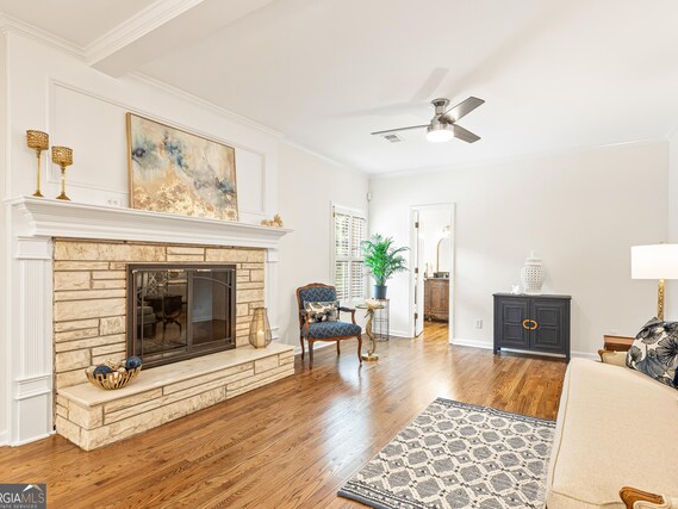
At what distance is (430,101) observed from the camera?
3.61m

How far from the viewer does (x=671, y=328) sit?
2.54 metres

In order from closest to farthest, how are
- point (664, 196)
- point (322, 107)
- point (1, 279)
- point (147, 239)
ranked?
point (1, 279) → point (147, 239) → point (322, 107) → point (664, 196)

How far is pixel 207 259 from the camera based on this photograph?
388 centimetres

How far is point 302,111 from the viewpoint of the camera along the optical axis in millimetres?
4018

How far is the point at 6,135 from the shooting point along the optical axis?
269 cm

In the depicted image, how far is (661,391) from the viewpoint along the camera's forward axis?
2259 mm

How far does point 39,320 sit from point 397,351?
4.06m

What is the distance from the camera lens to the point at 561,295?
5.10 m

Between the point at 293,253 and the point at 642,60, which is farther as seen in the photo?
the point at 293,253

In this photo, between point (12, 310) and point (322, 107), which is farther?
point (322, 107)

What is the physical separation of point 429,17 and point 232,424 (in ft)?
10.3

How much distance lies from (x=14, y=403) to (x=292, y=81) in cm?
309

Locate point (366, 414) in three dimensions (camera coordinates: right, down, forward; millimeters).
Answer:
(227, 1302, 3192)

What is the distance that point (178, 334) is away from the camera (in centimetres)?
364

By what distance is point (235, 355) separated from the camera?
3840 mm

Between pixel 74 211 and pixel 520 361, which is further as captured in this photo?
pixel 520 361

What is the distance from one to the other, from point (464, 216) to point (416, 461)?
421 centimetres

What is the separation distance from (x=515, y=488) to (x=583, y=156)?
4.48 metres

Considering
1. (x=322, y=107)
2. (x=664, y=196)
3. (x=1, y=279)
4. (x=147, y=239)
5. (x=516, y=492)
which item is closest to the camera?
(x=516, y=492)

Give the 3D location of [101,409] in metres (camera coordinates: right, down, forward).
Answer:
(-1.57, 1.03, 2.65)

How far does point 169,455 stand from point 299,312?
2.56 m

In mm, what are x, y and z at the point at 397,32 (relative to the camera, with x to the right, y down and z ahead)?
(389, -1467, 2584)
